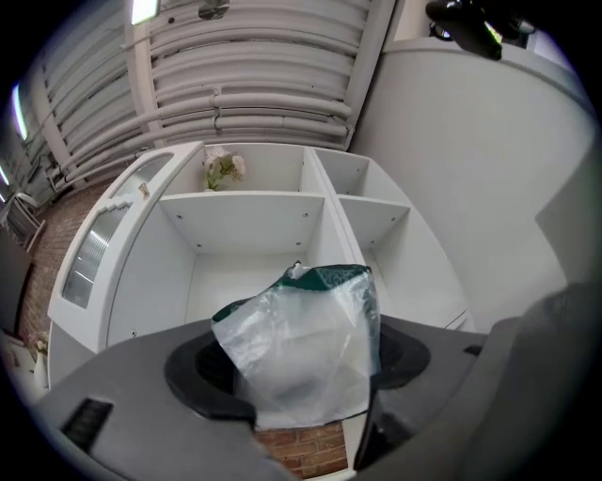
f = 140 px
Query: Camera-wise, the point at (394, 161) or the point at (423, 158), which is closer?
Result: the point at (423, 158)
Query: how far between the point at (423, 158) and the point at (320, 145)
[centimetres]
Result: ~81 cm
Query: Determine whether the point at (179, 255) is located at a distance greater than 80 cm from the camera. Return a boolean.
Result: false
